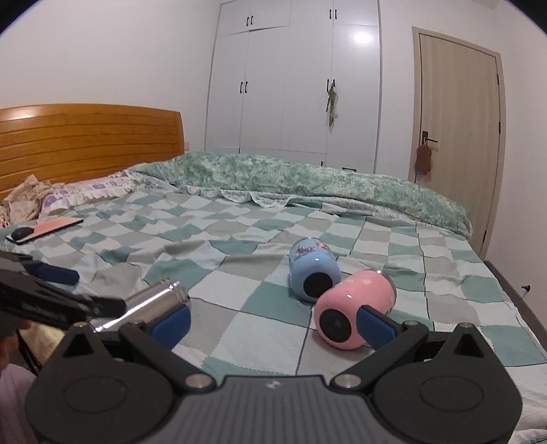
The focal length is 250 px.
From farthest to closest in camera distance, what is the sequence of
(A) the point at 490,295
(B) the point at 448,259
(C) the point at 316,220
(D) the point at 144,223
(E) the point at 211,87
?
1. (E) the point at 211,87
2. (C) the point at 316,220
3. (D) the point at 144,223
4. (B) the point at 448,259
5. (A) the point at 490,295

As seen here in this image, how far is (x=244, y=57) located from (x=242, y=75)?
0.21 metres

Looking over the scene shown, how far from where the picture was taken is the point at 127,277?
15.53 inches

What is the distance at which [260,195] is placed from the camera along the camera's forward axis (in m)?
1.06

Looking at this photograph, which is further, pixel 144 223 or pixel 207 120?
pixel 207 120

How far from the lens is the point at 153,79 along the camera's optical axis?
5.278 ft

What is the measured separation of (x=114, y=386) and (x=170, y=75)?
2.49 m

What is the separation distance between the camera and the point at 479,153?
1532mm

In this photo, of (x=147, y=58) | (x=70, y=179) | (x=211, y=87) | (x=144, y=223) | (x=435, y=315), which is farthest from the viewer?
(x=211, y=87)

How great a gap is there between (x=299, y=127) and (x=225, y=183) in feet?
4.12

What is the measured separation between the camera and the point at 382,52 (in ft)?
5.15

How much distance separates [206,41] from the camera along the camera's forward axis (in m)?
1.97

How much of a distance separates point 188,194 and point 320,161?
4.645 feet

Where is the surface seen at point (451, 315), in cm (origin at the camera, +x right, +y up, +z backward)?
(30.0, -11.5, -34.4)

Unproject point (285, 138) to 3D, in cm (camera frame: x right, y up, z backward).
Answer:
(10.0, 98.7, -216.7)

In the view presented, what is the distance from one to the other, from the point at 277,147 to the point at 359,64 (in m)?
1.11

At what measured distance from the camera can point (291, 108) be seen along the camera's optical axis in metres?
2.05

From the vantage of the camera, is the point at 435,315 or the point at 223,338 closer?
the point at 223,338

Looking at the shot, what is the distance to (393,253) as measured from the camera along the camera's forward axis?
2.046 ft

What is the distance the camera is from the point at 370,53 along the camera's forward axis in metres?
1.62

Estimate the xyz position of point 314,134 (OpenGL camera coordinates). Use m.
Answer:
(0.349, 0.991, -2.052)

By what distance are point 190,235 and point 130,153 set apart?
1.40m

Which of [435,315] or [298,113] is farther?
[298,113]
